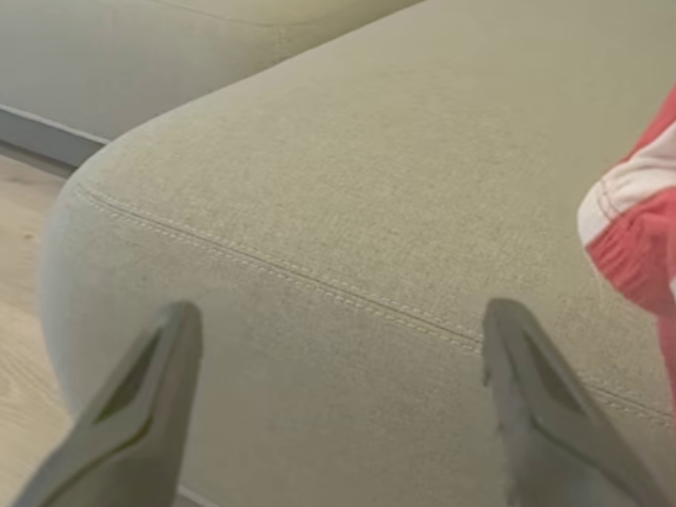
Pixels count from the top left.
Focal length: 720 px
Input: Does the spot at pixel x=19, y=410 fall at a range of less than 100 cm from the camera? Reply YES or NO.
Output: YES
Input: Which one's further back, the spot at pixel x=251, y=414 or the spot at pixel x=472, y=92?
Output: The spot at pixel x=472, y=92
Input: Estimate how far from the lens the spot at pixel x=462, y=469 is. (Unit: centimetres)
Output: 41.9 cm
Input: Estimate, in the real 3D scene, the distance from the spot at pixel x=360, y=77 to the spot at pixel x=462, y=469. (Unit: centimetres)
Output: 37.6 cm
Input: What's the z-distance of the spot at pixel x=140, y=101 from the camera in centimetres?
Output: 103.0 cm
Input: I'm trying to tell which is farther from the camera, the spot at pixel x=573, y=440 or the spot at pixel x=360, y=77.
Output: The spot at pixel x=360, y=77
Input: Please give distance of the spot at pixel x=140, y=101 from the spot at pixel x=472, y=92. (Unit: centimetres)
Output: 57.1 cm
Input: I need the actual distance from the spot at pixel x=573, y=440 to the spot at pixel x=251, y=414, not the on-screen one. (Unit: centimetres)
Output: 43.0 cm
